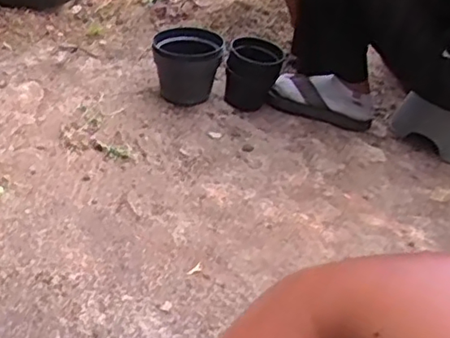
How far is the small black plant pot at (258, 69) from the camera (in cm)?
141.5
